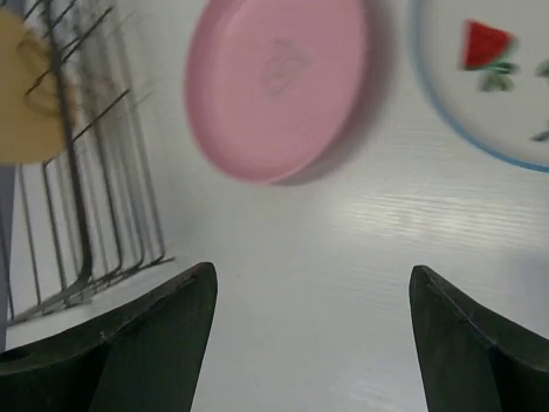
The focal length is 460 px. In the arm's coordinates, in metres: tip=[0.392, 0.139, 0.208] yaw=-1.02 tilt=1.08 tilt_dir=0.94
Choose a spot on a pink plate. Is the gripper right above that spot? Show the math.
Pink plate: at (275, 66)
Where the gripper would land: (487, 264)
Error right in the image ~ -0.175 m
Error up in the image ~ 0.171 m
Image right, in the arm's axes = (cos(yaw), sin(yaw)) = (cos(-1.02), sin(-1.02)) = (0.523, -0.852)
Image up, in the arm's axes = (-sin(yaw), cos(yaw)) = (0.852, 0.523)
Move = error right * image right + error up * image up = -0.175 * (0.523, -0.852) + 0.171 * (0.852, 0.523) = (0.054, 0.239) m
Target = tip + move = (0.392, 0.139) + (0.054, 0.239) = (0.446, 0.378) m
Length of the move = sqrt(0.054**2 + 0.239**2) = 0.245 m
Lined up (within 0.02 m)? 0.245 >= 0.02, so no
